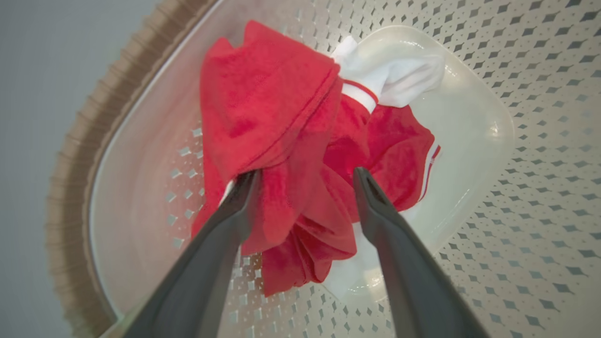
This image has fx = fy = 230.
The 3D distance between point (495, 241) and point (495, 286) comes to 3.7 centimetres.
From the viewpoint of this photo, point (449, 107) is 22.8 centimetres away.
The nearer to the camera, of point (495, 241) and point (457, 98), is point (495, 241).
